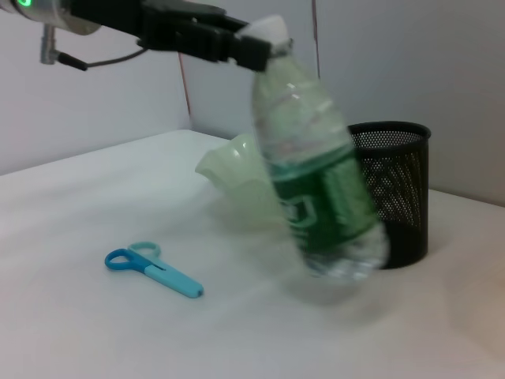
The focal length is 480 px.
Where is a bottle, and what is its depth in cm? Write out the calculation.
Location: (302, 134)
Edges: (266, 166), (349, 135)
Span in the image = √((349 - 266)² + (166 - 135)²) = 89 px
Real span ≈ 5.6 cm
Depth = focal length · real span / span in the image = 480 · 5.6 / 89 = 30.2 cm
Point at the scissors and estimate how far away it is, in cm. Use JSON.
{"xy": [147, 264], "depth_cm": 43.6}
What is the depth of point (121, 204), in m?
0.606
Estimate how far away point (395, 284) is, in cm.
37.6
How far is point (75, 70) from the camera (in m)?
0.828
